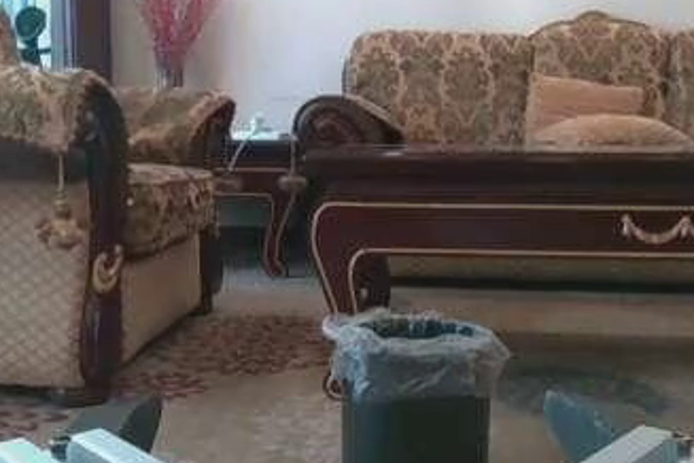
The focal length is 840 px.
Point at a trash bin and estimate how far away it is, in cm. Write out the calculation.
Location: (417, 376)
Edge pixels: (340, 395), (491, 395)
Apparent span = 491 − 340 = 151 px
Physical span ≈ 20.0 cm
Distance = focal length × physical span ÷ apparent span = 840 × 20.0 ÷ 151 = 111.3 cm
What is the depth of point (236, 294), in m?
2.697
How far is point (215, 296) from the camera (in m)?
2.450
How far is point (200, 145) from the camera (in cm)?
231.9
